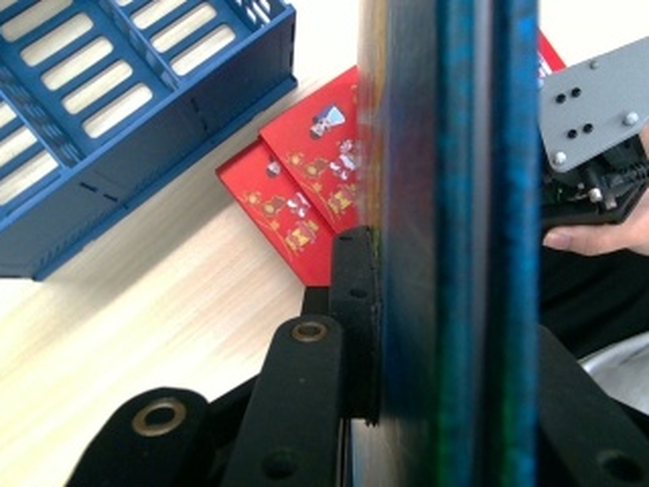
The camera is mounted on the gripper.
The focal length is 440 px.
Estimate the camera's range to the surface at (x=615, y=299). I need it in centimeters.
About 42.8 centimeters
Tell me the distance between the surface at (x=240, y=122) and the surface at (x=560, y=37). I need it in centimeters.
About 30.3 centimeters
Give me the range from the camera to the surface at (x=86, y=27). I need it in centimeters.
About 35.7 centimeters
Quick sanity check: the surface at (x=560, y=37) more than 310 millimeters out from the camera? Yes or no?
Yes
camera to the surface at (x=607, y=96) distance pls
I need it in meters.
About 0.198 meters
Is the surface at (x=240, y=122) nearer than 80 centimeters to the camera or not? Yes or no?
Yes
